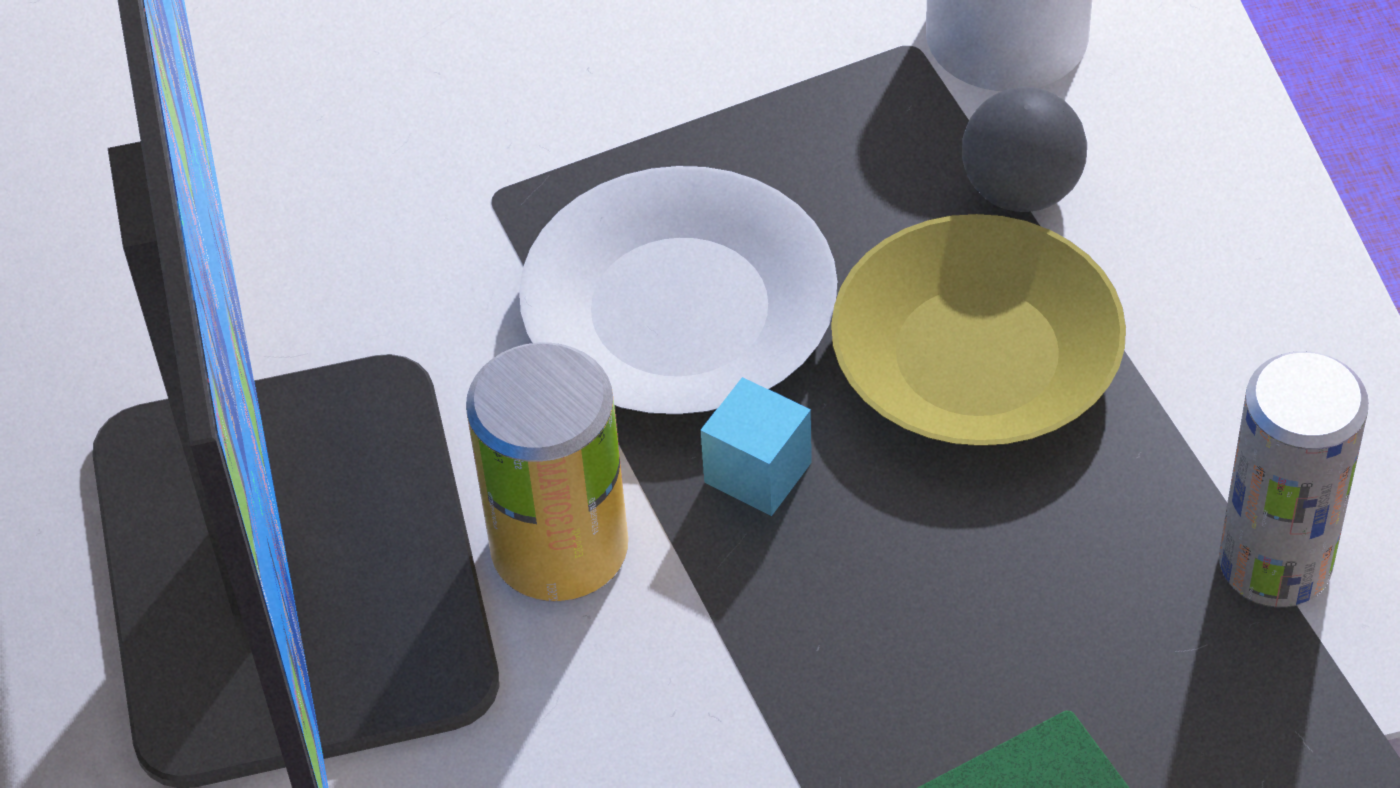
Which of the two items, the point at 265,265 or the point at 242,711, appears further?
the point at 265,265

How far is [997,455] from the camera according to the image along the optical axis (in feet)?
4.87

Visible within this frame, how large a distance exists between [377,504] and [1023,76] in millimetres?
421

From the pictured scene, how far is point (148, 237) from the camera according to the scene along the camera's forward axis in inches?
48.19

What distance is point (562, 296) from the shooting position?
5.060ft

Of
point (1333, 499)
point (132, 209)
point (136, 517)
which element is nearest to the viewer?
point (132, 209)

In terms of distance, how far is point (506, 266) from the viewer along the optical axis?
157.1 centimetres

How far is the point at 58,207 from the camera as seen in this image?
63.30 inches

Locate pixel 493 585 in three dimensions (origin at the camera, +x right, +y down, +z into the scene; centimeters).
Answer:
(-9.8, 9.1, 145.3)

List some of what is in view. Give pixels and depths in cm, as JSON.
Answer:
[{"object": "monitor", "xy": [331, 485], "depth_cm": 148.0}, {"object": "plate", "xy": [978, 329], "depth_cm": 152.7}]

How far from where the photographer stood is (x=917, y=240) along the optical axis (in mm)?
1542

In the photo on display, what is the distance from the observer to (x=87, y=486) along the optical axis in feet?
4.91

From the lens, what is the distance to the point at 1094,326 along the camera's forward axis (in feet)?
4.96

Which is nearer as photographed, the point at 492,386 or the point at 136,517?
the point at 492,386

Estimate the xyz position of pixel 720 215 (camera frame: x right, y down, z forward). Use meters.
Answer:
(0.011, -0.092, 1.571)

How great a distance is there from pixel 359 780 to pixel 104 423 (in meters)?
0.24

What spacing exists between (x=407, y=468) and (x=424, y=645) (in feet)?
0.34

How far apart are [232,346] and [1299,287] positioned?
59.0 cm
